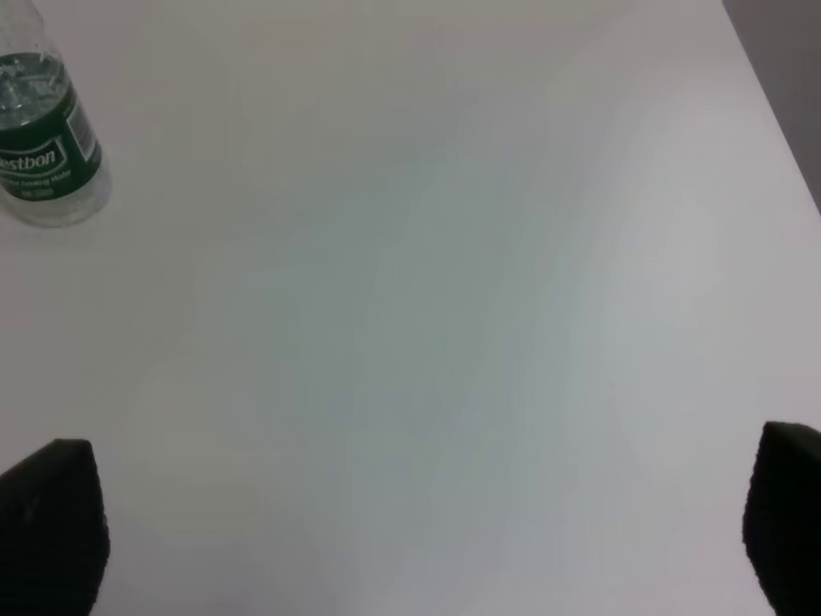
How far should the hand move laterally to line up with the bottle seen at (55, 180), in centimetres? 17 cm to the left
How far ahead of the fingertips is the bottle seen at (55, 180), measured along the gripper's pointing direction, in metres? 0.26 m
